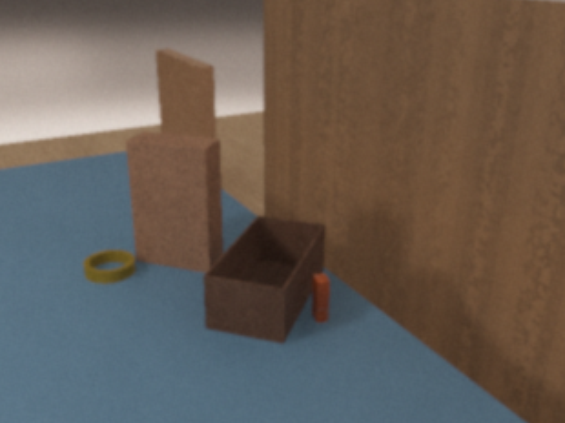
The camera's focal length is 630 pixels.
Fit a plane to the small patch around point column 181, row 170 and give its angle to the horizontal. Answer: about 90°
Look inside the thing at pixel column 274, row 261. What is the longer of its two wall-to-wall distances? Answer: about 25 cm
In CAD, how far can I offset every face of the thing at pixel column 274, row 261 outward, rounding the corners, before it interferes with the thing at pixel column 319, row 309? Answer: about 2 cm
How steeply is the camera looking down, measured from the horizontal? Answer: about 23°
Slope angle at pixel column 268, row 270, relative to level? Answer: about 1°
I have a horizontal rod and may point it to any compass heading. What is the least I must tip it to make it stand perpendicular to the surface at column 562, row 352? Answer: about 0°
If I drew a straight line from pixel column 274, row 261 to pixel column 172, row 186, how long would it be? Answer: about 25 cm
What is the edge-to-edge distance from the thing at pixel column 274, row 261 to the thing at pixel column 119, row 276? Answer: about 21 cm
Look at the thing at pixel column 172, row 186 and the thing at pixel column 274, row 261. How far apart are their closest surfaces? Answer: about 7 cm
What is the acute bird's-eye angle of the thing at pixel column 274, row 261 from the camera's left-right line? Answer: about 72°
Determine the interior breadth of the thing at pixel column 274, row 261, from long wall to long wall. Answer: about 13 cm
